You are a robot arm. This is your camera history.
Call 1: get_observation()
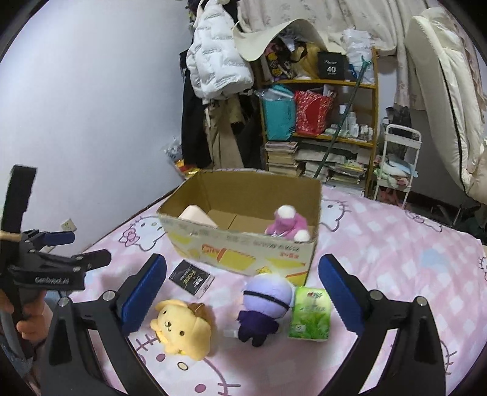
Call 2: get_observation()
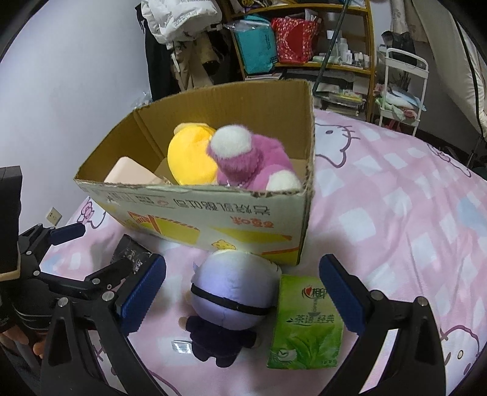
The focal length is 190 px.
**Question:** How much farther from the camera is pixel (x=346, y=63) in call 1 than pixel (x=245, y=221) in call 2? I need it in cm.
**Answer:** 56.0 centimetres

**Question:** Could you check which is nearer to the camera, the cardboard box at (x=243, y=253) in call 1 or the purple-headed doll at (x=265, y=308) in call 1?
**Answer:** the purple-headed doll

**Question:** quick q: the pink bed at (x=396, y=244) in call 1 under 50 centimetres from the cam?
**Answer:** yes

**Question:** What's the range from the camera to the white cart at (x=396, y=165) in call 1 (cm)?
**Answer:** 69.6 centimetres

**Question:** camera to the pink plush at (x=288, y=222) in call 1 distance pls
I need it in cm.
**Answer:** 22.2 centimetres

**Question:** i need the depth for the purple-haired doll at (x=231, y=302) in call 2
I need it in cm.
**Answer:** 11.5 centimetres

